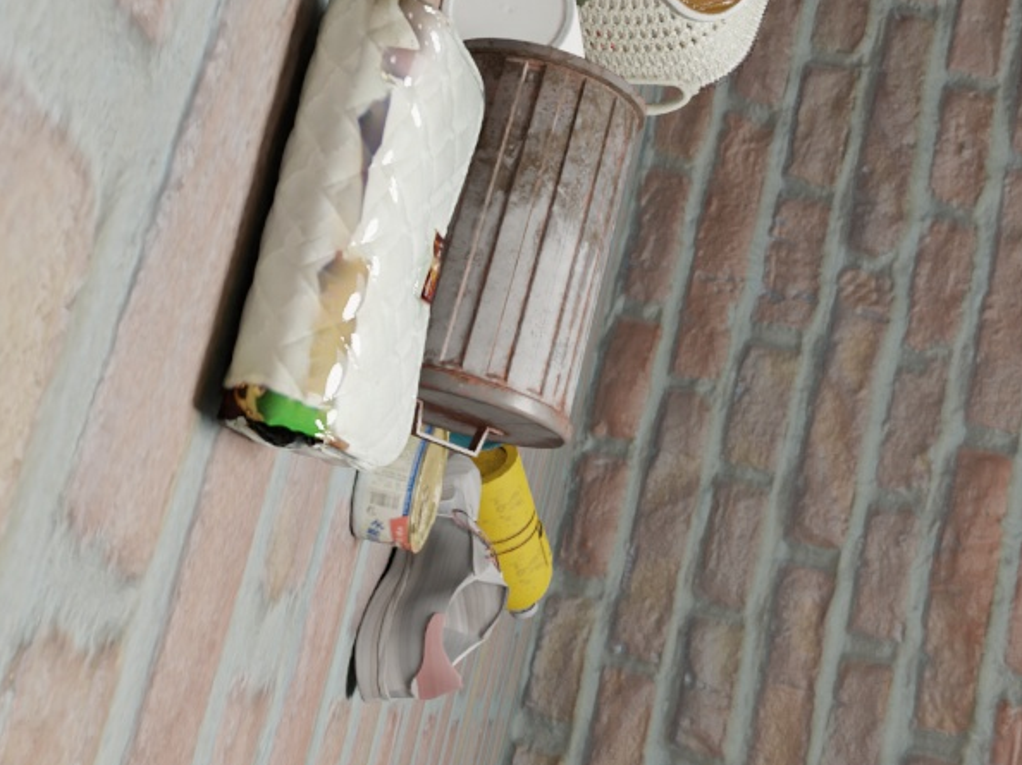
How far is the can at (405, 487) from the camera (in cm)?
100.6
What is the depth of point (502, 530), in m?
1.300
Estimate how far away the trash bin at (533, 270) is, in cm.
86.7
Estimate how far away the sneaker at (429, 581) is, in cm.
116.8
